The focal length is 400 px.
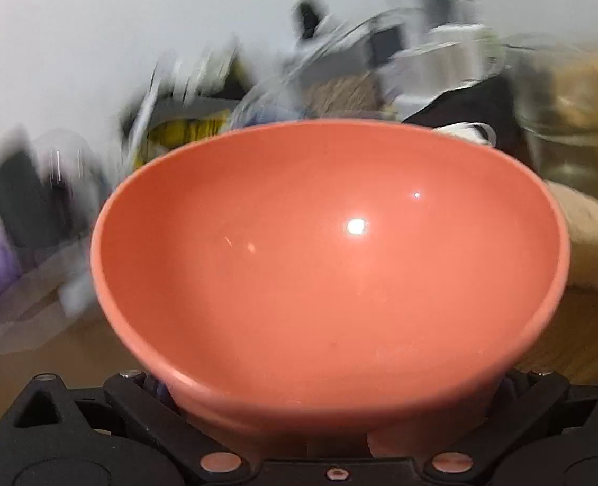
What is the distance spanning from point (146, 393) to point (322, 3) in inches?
21.25

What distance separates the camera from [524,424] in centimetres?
6.5

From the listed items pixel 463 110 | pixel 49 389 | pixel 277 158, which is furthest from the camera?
pixel 463 110

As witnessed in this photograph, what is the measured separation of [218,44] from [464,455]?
54.4 cm

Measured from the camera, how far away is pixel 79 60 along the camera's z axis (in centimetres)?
46.5

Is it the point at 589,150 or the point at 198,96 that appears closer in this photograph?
the point at 589,150

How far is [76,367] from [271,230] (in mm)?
204

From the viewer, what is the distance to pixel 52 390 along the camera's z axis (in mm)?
80

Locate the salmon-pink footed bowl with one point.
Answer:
(328, 264)

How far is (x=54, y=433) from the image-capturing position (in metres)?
0.062

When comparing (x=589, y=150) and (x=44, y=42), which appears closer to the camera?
(x=589, y=150)

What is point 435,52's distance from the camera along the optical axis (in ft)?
1.306

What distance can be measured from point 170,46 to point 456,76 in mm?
373

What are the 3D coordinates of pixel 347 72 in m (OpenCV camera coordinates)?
(0.054, -0.203, 0.439)

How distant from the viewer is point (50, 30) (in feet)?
1.432

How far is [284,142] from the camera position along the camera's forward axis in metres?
0.163

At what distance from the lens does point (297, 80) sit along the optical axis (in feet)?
1.419

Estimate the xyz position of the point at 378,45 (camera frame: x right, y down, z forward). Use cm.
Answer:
(9.6, -25.3, 45.9)
